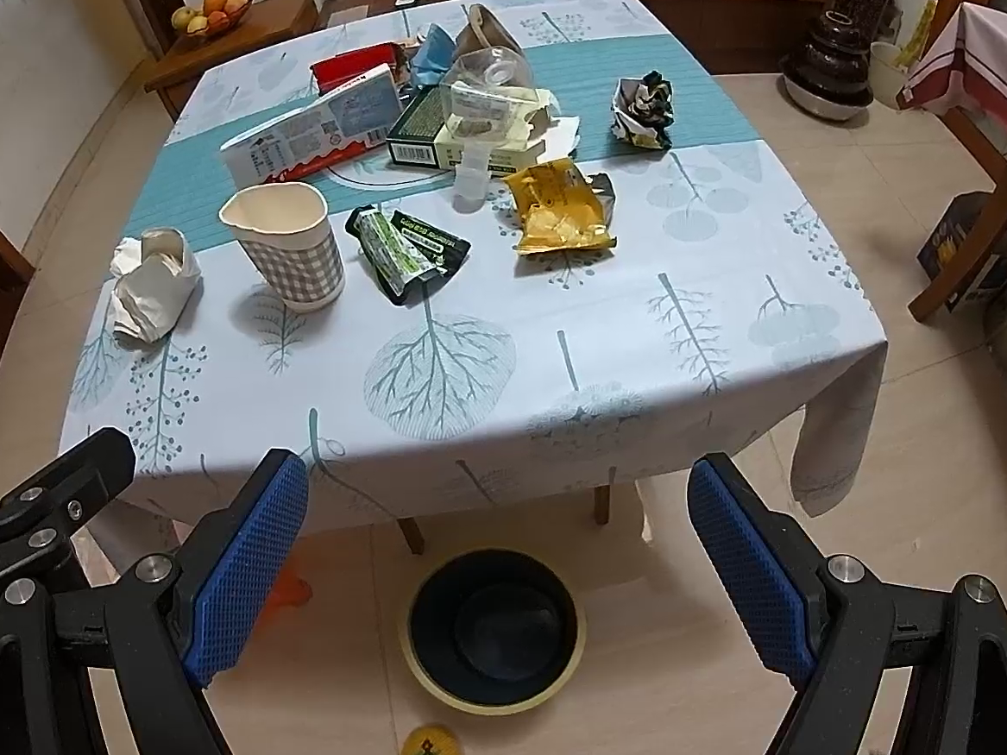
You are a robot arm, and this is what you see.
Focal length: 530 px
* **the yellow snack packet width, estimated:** 6 centimetres.
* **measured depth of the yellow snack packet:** 40 centimetres.
